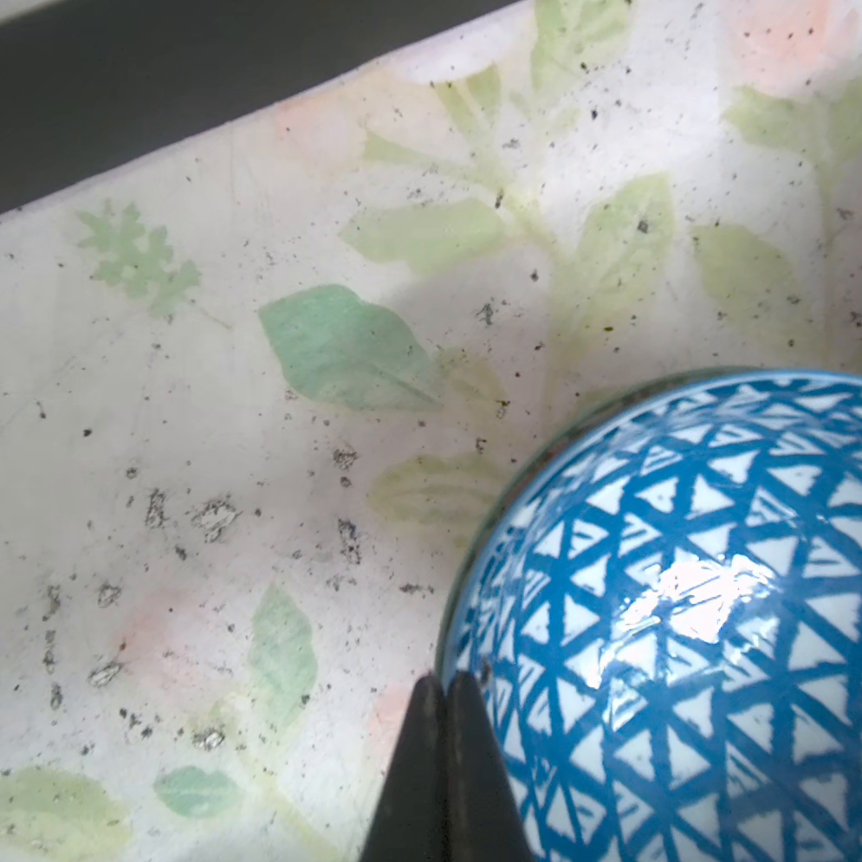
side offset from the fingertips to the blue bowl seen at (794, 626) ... Right by 8 cm
